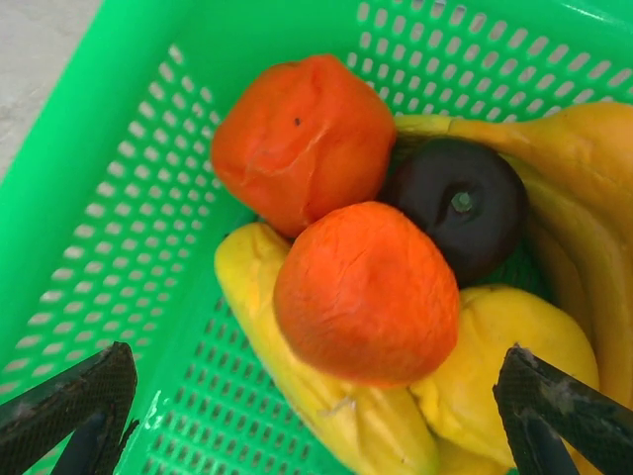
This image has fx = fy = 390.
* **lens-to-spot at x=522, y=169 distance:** 0.151 m
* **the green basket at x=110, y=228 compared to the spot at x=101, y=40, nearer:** the spot at x=101, y=40
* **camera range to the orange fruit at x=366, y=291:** 0.113 m
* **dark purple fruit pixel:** x=460, y=203
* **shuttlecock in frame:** no
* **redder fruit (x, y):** x=302, y=139
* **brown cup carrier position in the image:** not in frame
